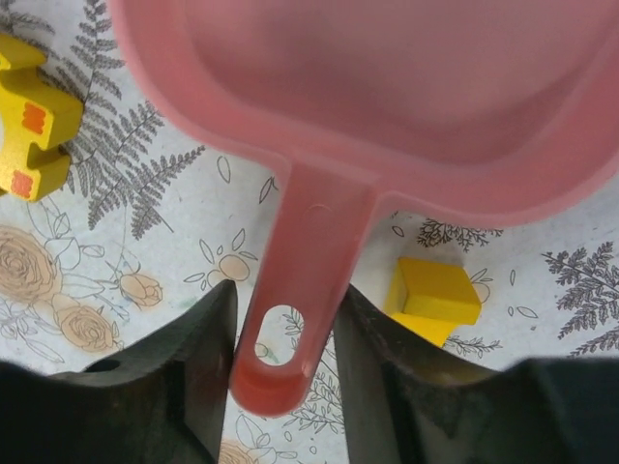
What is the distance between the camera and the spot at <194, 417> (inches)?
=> 3.2 inches from the camera.
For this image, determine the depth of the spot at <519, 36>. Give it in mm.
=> It's about 123 millimetres away.
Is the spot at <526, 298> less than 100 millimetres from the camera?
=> nope
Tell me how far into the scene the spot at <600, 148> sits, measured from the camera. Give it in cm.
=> Estimated at 11.4 centimetres.
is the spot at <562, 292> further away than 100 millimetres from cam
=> yep
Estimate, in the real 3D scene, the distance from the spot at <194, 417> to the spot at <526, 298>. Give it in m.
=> Roughly 0.135 metres in a straight line.
